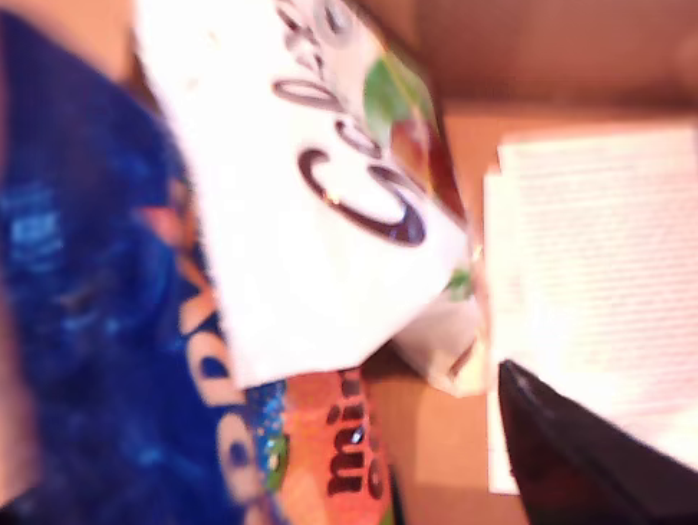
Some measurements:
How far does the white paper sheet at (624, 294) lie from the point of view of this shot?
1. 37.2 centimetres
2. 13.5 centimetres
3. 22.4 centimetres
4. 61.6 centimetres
3
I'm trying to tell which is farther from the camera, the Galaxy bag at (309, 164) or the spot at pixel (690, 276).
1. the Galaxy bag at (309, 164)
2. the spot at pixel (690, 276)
2
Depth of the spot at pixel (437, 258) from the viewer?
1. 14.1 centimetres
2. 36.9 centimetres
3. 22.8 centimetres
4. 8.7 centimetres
1
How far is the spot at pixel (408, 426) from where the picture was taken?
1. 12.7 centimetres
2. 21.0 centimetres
2
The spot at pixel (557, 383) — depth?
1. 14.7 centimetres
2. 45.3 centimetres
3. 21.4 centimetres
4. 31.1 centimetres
3
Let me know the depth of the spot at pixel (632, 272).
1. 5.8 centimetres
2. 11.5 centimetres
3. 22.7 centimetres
3
